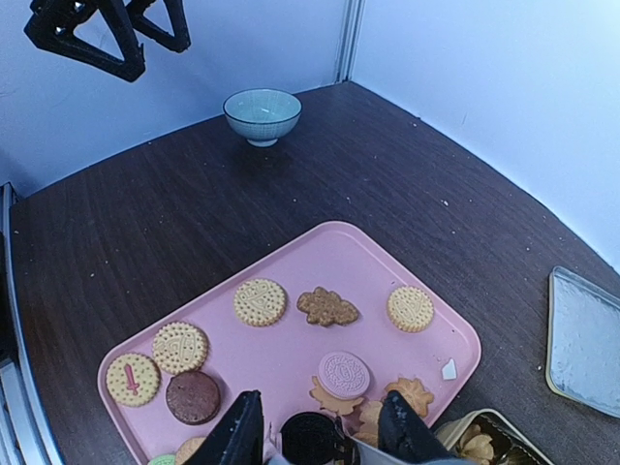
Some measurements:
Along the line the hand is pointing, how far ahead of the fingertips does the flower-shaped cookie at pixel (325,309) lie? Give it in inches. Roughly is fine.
7
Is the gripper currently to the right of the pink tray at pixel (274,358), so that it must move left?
yes
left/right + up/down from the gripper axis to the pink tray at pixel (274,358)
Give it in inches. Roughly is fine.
left 1 / down 5
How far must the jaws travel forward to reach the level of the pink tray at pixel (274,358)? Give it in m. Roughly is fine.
0.14
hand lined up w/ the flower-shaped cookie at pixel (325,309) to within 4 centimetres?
no
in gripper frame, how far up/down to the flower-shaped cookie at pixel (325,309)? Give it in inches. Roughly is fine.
down 4
